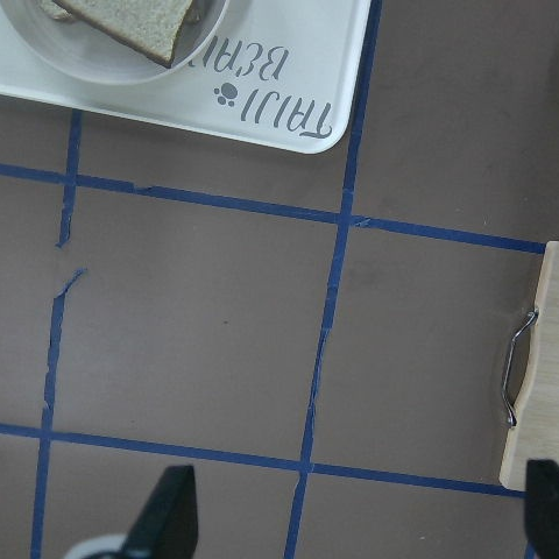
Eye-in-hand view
To be aimed dead at the bread at pixel <147, 26>, I should move in my camera view up.
The fingertips would come level with the bread at pixel <147, 26> after a forward move of 28.9 centimeters.
From the hand's current position, the bread at pixel <147, 26> is to the left.
